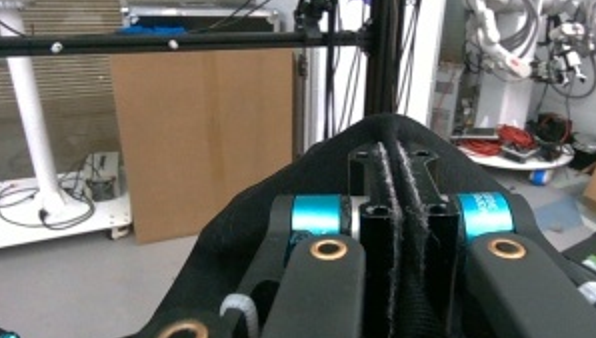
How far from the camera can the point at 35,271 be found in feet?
6.235

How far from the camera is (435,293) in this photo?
81mm

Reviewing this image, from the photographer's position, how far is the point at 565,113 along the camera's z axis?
3063 mm

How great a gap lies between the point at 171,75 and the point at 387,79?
95.5cm

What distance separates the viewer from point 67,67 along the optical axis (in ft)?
7.517

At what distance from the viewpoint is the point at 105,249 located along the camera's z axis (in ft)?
6.644

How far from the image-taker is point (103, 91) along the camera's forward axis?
94.23 inches

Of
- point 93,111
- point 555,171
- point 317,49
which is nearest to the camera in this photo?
point 317,49

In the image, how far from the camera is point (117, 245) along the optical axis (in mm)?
2055

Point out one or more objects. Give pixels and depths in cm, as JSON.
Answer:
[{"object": "cardboard panel", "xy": [203, 131], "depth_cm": 196.6}]

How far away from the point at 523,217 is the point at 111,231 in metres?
2.253

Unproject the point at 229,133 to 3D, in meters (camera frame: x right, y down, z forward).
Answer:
(-0.305, -0.164, 2.000)

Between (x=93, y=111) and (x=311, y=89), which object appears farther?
(x=93, y=111)

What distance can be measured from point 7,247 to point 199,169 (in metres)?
0.837

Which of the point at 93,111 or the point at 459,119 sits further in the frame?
the point at 459,119

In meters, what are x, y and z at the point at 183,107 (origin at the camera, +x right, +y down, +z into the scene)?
(-0.482, -0.265, 1.901)

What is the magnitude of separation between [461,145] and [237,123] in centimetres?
160.8

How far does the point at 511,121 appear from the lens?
9.265 feet
